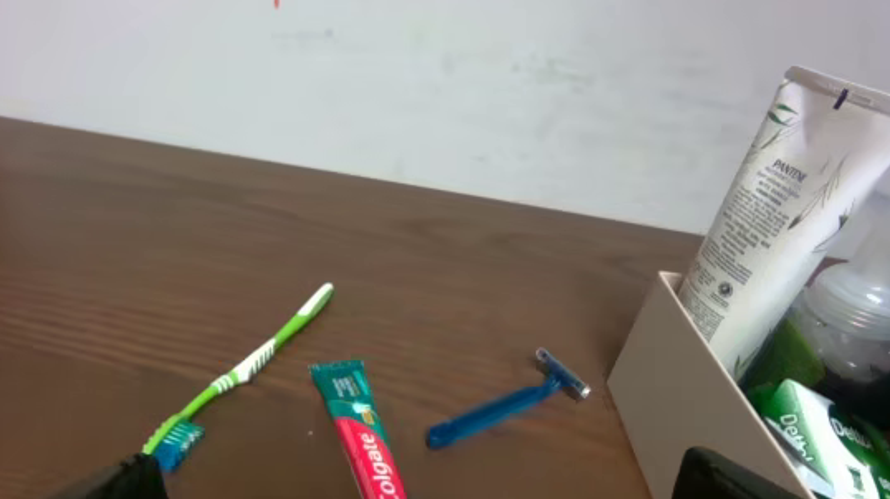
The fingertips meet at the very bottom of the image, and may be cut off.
**How far ahead along the tool axis is the bottle at column 836, row 346 from the TCP in centimeters? Reply in plain English.**
14.8 centimetres in the pointing direction.

**How far ahead along the tool axis is the toothpaste tube at column 339, row 377 from the TCP in centimeters? Reply in plain English.**
19.6 centimetres in the pointing direction.

**How far ahead along the tool axis is the green packet from the TCP in centimeters? Reply in plain English.**
8.5 centimetres in the pointing direction.

**How much lateral travel brings the tool tip in line with the green packet in centimeters? Reply in plain English.**
About 17.2 centimetres to the right, I think.

**Can you see if the toothpaste tube at column 339, row 377 is left of the fingertips? Answer yes or no.**
Yes

